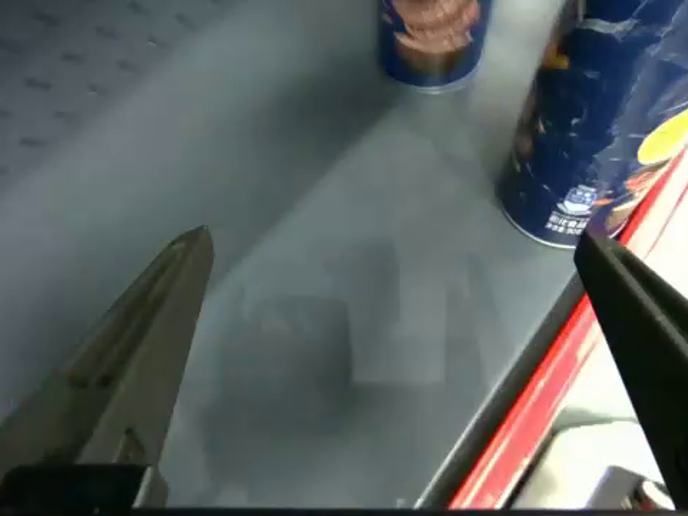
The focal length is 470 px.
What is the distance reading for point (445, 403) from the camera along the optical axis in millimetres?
204

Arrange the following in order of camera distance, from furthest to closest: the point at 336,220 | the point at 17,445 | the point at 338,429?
1. the point at 336,220
2. the point at 338,429
3. the point at 17,445

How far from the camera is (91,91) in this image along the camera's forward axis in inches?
11.63

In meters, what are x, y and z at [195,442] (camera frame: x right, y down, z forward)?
(-0.065, 0.081, 0.207)

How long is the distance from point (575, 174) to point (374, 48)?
0.182 metres

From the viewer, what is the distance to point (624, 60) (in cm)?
13.7

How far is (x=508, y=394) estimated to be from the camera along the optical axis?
0.670ft

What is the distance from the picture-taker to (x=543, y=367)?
0.208 metres

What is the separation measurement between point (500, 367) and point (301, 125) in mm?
180

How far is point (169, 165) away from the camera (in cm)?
28.4

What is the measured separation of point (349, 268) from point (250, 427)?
88mm

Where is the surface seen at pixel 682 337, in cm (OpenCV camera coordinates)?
(6.6, 1.5, 8.8)

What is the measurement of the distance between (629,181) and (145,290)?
17.9 cm

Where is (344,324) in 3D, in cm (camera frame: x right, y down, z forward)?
(0.0, 3.2, 22.6)

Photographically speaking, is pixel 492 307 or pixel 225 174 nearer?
pixel 492 307

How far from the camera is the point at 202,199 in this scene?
10.62 inches

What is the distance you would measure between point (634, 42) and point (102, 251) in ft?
0.842

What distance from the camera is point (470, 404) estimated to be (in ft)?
0.663

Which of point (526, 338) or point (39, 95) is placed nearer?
point (526, 338)

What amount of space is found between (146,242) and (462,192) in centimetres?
17.3

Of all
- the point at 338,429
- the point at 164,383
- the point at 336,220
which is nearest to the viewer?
the point at 164,383

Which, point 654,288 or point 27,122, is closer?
point 654,288

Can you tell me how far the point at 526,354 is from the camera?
0.689ft
